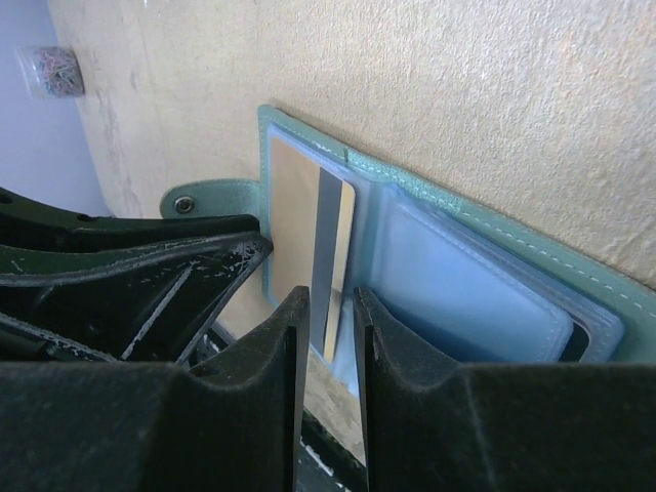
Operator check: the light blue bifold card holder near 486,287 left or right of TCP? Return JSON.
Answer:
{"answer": "right"}
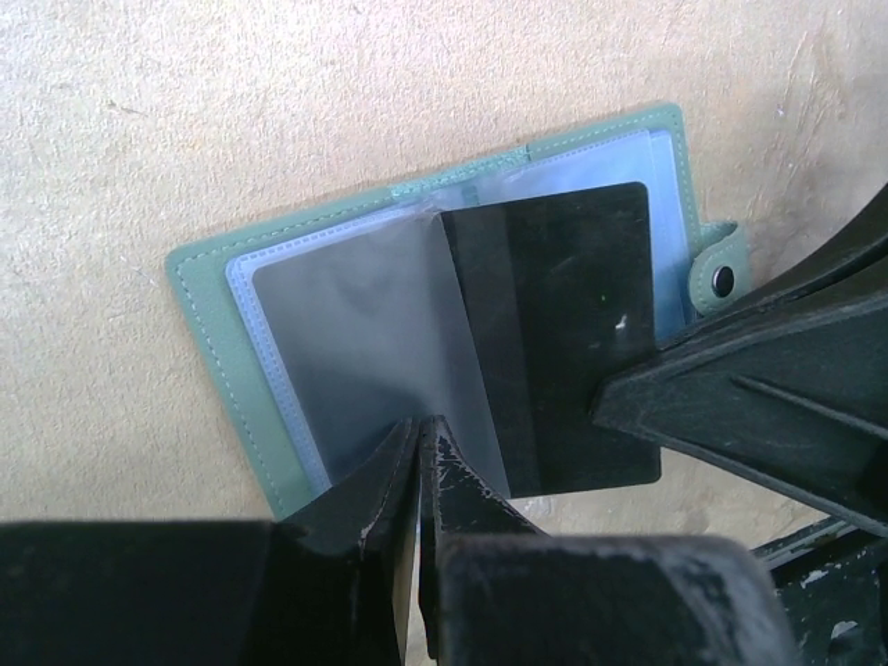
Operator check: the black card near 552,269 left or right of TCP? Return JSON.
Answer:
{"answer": "right"}
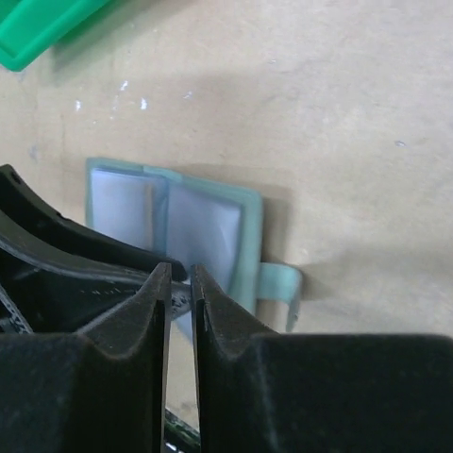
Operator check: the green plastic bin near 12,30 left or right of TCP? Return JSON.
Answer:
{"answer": "left"}
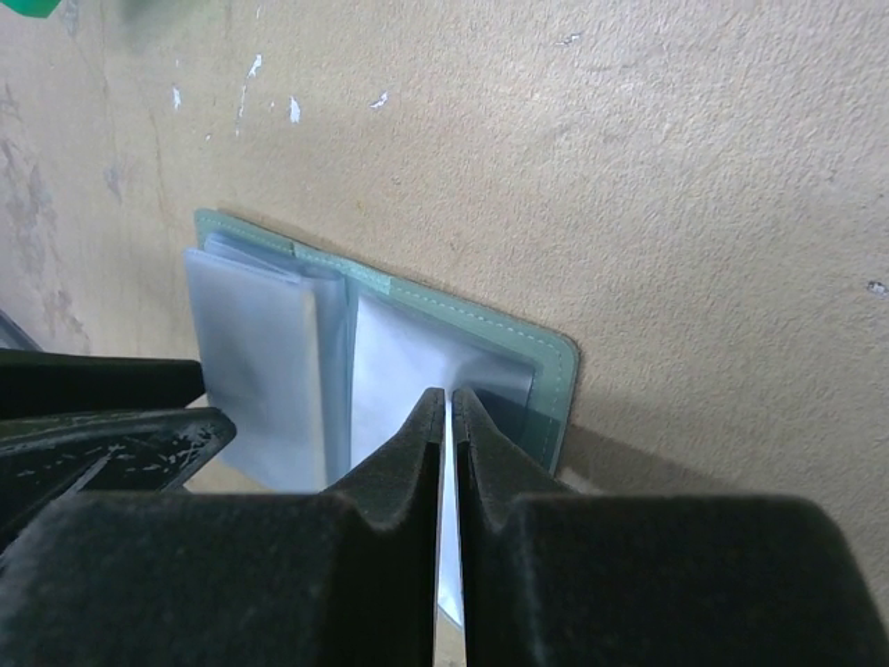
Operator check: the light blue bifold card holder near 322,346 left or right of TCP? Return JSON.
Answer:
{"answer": "left"}
